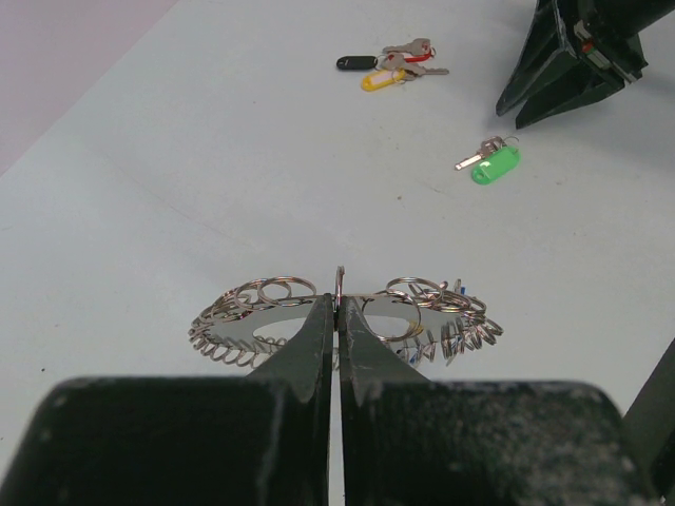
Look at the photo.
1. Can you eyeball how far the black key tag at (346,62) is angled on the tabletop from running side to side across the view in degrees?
11°
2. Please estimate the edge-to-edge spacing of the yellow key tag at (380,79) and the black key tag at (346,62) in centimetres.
0.8 cm
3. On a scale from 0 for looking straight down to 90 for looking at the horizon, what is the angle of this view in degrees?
25°
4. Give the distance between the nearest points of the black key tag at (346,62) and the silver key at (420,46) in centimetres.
1.2 cm
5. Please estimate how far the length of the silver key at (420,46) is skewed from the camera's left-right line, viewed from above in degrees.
10°
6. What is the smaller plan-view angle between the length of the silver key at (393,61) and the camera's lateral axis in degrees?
31°
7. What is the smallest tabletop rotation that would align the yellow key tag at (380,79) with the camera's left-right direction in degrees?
14°
